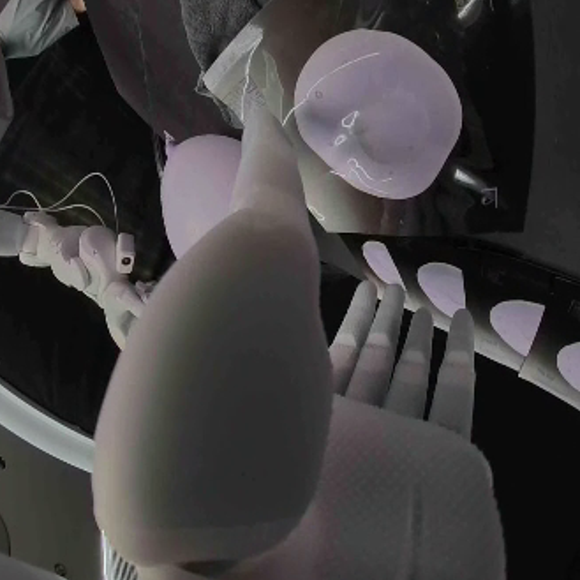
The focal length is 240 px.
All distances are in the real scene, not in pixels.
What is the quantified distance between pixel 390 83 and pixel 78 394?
6.285 feet

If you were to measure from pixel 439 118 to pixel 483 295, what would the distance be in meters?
0.145

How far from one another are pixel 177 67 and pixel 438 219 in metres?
0.324

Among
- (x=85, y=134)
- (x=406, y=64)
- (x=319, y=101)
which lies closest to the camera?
(x=406, y=64)

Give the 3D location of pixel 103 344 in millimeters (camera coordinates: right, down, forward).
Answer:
(-1137, 277, 1182)

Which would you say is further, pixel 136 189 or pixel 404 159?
pixel 136 189

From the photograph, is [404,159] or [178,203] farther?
[178,203]

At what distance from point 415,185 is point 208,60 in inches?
6.32

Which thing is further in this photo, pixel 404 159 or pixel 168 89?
pixel 168 89

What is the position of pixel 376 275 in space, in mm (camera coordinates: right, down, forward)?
(115, -15, 306)

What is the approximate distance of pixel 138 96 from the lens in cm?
44.2

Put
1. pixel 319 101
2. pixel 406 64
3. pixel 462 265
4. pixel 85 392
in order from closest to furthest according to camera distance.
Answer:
pixel 406 64 < pixel 319 101 < pixel 462 265 < pixel 85 392

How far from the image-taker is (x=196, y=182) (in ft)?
0.768

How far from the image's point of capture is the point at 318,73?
0.326 ft

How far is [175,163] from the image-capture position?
0.238 m

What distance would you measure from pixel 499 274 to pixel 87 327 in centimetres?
166.5

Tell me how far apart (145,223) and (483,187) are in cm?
144.4

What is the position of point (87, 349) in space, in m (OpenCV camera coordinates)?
(-1.233, 0.305, 1.131)

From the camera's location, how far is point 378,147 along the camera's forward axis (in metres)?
0.118

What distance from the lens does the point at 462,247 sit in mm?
153

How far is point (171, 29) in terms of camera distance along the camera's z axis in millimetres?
170

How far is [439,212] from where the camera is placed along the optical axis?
0.435 ft

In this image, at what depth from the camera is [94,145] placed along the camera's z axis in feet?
2.939
